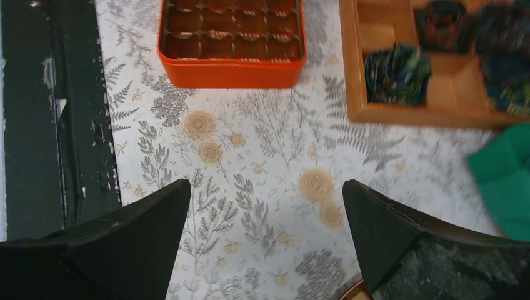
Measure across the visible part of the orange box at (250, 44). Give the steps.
Real span ≈ 18.2 cm
Edges: (158, 44), (306, 44)
Span in pixels = 306 - 158 = 148 px
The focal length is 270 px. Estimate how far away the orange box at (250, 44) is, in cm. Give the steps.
Depth = focal length × real span / span in pixels = 270 × 18.2 / 148 = 33.2 cm
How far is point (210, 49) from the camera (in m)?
0.354
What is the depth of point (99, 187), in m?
0.320
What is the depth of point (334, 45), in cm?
41.5
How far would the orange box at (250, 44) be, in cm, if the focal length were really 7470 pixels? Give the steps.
Depth = focal length × real span / span in pixels = 7470 × 18.2 / 148 = 918.6 cm
